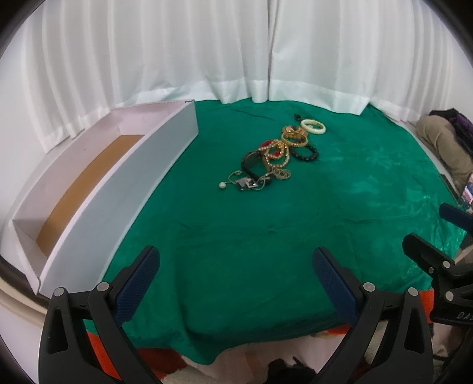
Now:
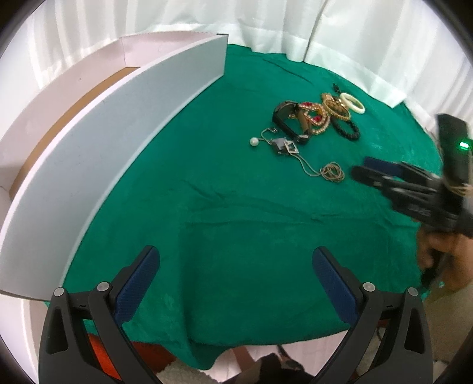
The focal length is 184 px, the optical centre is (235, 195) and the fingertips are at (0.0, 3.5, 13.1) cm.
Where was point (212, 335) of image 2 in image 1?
[204, 325]
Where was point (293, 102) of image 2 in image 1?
[257, 151]
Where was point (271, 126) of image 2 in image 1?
[236, 171]
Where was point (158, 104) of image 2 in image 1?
[151, 170]
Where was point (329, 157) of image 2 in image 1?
[287, 182]
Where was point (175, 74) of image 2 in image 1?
[159, 145]
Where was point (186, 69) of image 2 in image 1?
[166, 139]
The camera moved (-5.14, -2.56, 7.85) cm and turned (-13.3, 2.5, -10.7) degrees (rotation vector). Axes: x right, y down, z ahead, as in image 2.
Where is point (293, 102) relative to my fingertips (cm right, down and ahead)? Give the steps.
Same point in image 1: (257, 151)
Lens distortion: too large to triangulate
Estimated depth ≈ 27.2 cm
Right of the camera ≈ 9.9 cm
Down from the camera ≈ -15.7 cm
Offset = (right, down, depth) − fingertips = (9.9, -15.7, 27.2) − (0.0, 3.5, 13.1) = (9.9, -19.2, 14.1) cm
Between the fingers? no
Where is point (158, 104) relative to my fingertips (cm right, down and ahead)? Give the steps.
Same point in image 1: (151, 170)
Lens distortion: too large to triangulate
Estimated depth ≈ 19.8 cm
Right of the camera ≈ -9.8 cm
Down from the camera ≈ -11.5 cm
Offset = (right, down, depth) − fingertips = (-9.8, -11.5, 19.8) − (0.0, 3.5, 13.1) = (-9.8, -15.0, 6.7) cm
Between the fingers? no
